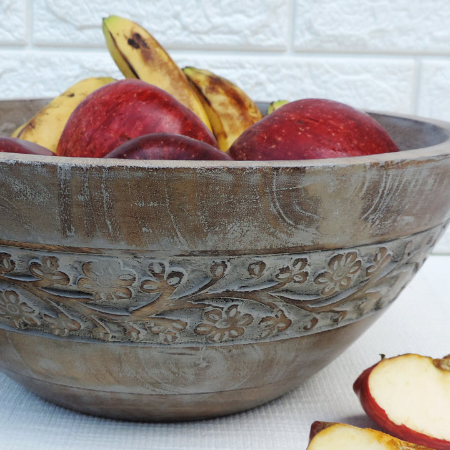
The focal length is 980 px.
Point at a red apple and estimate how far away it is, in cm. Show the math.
Pixel: (312, 134)
Opposite edges: (233, 142), (384, 130)
Size in pixels = √((384 - 233)² + (142 - 130)²) = 151 px
Physical size ≈ 6.8 cm
Distance = focal length · physical size / size in pixels = 980 · 6.8 / 151 = 44.1 cm
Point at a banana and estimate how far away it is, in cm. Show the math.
Pixel: (148, 62)
Opposite edges: (103, 19), (210, 127)
Size in pixels = √((210 - 103)² + (127 - 19)²) = 152 px
Physical size ≈ 9.3 cm
Distance = focal length · physical size / size in pixels = 980 · 9.3 / 152 = 60.0 cm
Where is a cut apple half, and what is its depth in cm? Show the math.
Pixel: (409, 398)
Opposite edges: (370, 367), (449, 430)
Size in pixels = √((449 - 370)² + (430 - 367)²) = 101 px
Physical size ≈ 4.4 cm
Distance = focal length · physical size / size in pixels = 980 · 4.4 / 101 = 42.7 cm
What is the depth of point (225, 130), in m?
0.583
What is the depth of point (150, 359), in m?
0.395
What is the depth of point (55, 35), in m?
0.791
